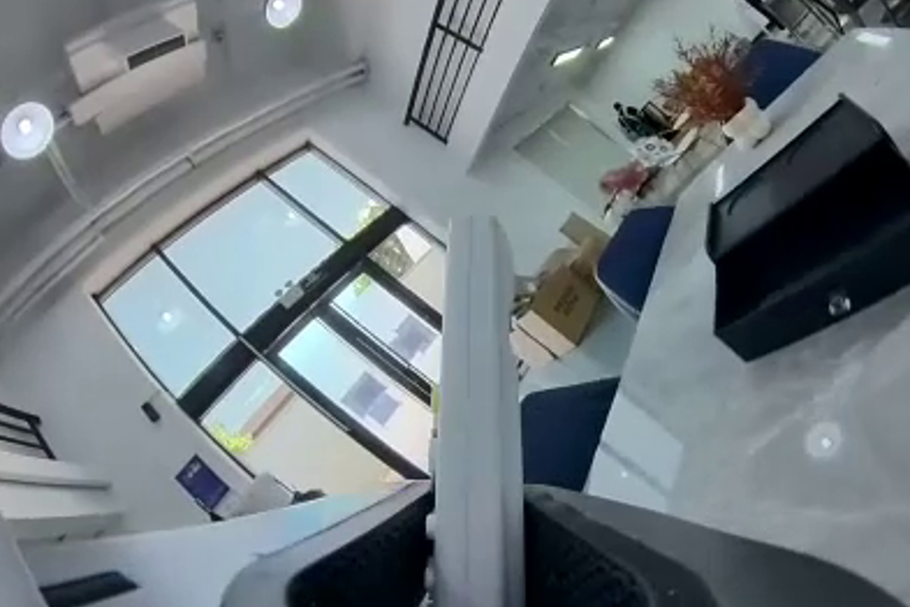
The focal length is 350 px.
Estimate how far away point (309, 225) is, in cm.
389.2
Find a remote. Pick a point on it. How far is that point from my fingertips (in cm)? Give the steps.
Where the fingertips would meet: at (451, 480), depth ≈ 10.7 cm
Remote: at (480, 408), depth ≈ 9.3 cm
Forward = object depth - fingertip depth = 9.3 - 10.7 = -1.4 cm
Right of the fingertips ≈ 0.9 cm
Down from the fingertips ≈ -2.8 cm
Distance = √(forward² + right² + down²) = √((-1.4)² + 0.9² + (-2.8)²) = 3.3 cm
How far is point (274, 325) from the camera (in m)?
3.341
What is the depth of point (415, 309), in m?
3.918
